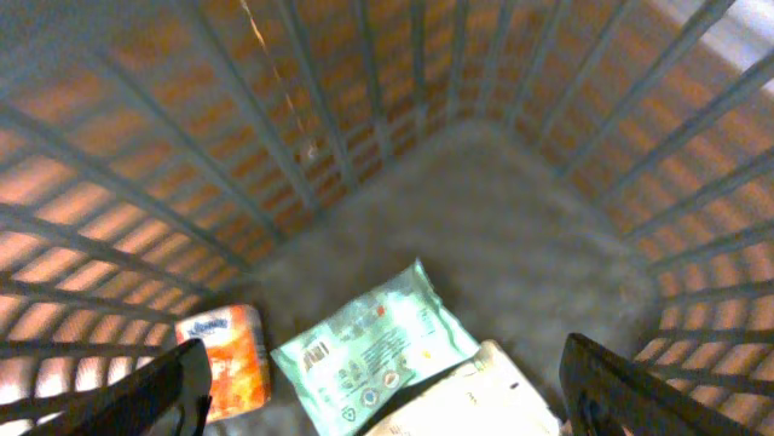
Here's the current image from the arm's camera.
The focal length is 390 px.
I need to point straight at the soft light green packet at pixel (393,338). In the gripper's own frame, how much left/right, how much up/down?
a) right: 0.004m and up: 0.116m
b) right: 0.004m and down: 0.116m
b)
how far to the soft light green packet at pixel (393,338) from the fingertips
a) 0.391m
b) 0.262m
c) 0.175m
c)
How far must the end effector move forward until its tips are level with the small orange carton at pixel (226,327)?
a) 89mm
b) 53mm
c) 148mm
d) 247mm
c)
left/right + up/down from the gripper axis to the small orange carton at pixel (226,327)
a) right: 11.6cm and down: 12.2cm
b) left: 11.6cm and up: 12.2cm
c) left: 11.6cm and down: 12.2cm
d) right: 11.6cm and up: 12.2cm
c)
